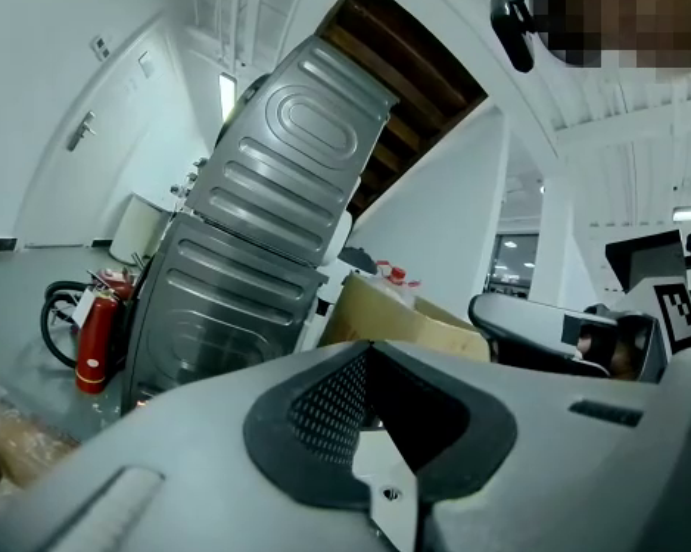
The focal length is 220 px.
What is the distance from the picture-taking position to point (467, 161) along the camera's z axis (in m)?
1.38

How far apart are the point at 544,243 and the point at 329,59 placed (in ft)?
6.70

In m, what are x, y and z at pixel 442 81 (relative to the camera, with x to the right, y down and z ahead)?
(0.680, -1.395, 1.128)

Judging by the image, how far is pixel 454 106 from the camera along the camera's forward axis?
4.266 ft

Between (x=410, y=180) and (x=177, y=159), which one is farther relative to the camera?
(x=177, y=159)

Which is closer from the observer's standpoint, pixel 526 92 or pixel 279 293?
pixel 279 293

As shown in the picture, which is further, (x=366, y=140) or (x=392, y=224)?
(x=392, y=224)

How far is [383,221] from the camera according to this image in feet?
7.05

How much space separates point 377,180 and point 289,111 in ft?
5.21

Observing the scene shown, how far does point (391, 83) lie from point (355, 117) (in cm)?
95.7

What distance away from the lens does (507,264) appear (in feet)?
12.49

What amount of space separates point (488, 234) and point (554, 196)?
1149 mm

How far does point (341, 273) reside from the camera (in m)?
1.45

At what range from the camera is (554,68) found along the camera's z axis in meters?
0.70

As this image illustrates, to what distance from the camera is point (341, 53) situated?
2.104ft

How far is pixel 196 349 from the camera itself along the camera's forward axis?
0.65m

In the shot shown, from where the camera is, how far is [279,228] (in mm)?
695

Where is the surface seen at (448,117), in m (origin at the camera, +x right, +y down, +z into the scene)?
(0.844, -1.314, 1.423)

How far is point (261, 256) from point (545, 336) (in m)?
0.70

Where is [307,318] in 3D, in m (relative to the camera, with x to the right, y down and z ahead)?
(-0.136, 0.152, 0.799)

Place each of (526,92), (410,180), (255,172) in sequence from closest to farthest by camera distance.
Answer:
(255,172) → (526,92) → (410,180)

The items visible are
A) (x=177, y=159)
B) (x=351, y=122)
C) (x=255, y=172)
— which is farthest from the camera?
(x=177, y=159)

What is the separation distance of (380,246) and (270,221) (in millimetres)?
1493
